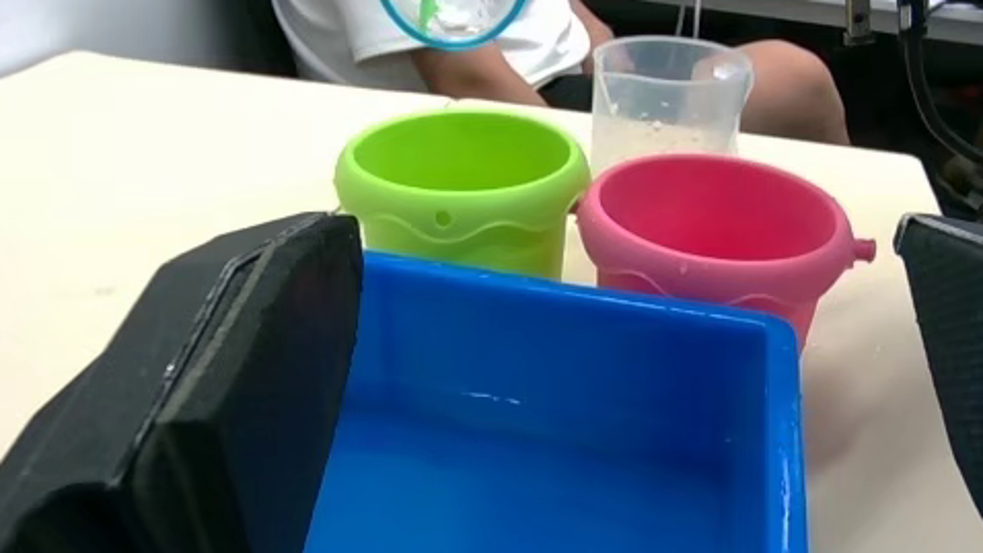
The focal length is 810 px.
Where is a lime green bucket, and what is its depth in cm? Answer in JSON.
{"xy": [486, 165], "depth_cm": 40.8}
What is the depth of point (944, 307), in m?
0.089
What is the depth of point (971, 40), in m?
1.028
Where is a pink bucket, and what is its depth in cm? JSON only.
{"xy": [737, 237], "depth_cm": 37.1}
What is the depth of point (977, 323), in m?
0.081
